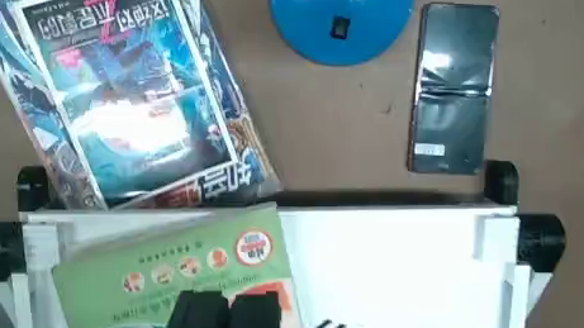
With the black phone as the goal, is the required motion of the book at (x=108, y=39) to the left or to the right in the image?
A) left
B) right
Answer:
B) right
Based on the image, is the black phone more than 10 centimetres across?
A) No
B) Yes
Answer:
A) No
